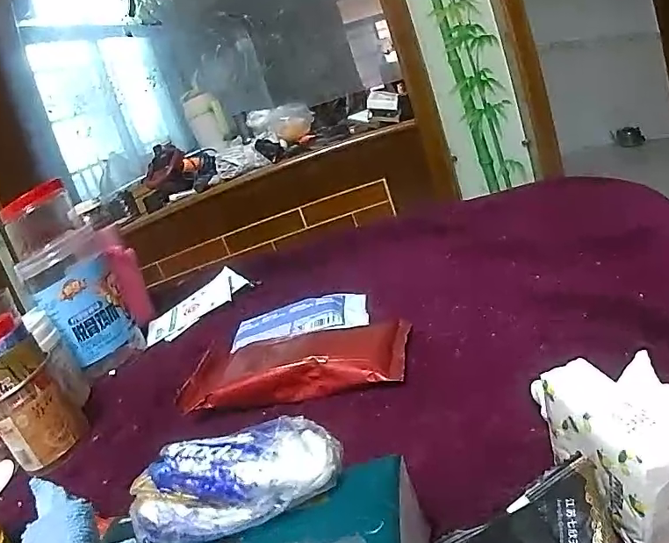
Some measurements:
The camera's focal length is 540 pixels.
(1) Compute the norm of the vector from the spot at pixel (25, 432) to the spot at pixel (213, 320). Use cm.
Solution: Somewhere around 24.3 cm.
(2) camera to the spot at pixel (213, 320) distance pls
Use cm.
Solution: Somewhere near 58.6 cm.
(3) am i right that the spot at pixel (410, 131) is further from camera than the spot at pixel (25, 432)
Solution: yep
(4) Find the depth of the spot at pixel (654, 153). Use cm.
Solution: It's 352.5 cm away.
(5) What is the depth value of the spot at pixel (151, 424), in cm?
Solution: The spot at pixel (151, 424) sits about 41.3 cm away.
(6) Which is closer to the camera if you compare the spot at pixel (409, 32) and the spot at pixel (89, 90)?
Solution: The spot at pixel (409, 32) is nearer the lens.
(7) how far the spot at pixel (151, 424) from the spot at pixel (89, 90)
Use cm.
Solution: About 137.1 cm, straight-line.
